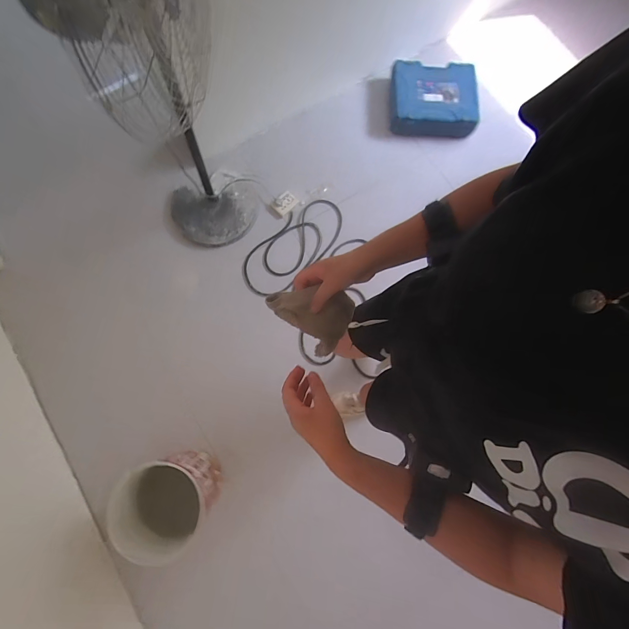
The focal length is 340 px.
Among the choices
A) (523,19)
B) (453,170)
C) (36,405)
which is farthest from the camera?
(523,19)

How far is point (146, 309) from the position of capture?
1526 mm

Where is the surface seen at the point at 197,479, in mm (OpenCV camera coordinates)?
(-381, 536, 1098)

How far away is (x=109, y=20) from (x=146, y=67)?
0.351ft

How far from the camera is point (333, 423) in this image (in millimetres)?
443

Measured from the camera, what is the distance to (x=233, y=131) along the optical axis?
153.5cm

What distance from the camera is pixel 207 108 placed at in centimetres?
141.8

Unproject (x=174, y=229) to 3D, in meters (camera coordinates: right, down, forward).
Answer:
(-0.613, -0.369, 1.473)

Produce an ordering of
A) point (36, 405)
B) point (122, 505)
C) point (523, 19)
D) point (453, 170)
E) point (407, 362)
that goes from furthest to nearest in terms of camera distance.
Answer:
point (523, 19)
point (453, 170)
point (36, 405)
point (122, 505)
point (407, 362)

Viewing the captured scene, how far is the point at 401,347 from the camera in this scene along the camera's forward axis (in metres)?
0.513

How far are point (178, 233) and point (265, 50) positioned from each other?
2.559 ft

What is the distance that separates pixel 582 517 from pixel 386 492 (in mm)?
223

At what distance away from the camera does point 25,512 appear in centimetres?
118.8

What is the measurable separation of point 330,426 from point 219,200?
1342mm

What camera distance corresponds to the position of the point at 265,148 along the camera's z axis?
1.579 m

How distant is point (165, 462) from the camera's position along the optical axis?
3.523 ft

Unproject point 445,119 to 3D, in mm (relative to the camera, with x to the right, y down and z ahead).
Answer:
(619, -922, 1593)

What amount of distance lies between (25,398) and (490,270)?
176.8cm

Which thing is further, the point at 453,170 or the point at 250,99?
the point at 453,170

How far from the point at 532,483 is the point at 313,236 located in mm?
1418

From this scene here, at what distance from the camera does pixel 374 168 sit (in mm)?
1647

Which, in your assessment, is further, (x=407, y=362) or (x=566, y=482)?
(x=407, y=362)
